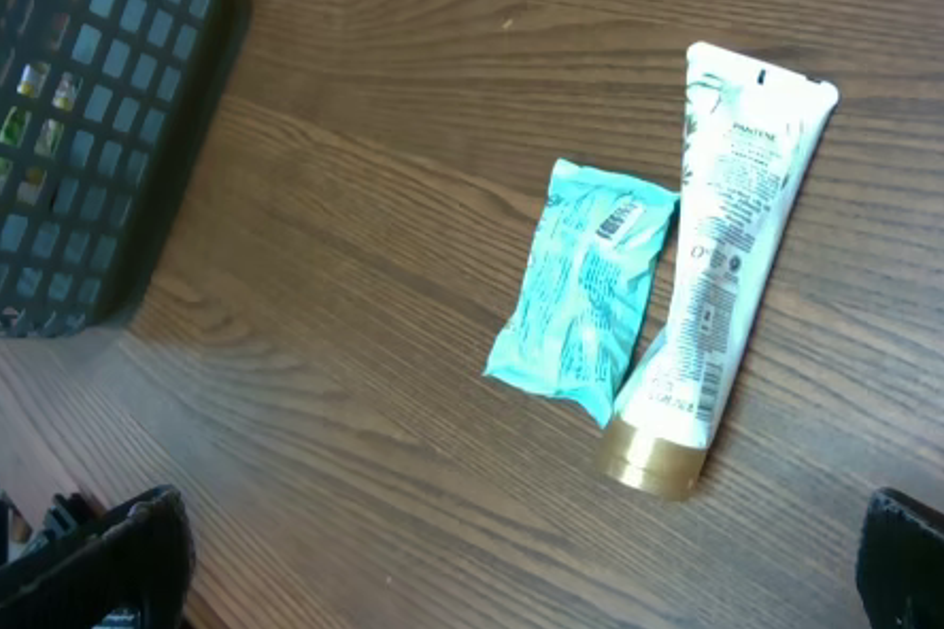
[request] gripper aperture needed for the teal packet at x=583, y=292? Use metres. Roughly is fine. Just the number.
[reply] 0.07
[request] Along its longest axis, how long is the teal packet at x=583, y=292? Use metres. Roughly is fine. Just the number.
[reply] 0.12
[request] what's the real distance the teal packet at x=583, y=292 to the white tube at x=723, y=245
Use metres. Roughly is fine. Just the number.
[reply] 0.08
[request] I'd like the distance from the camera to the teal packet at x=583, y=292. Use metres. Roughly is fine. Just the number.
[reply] 0.35
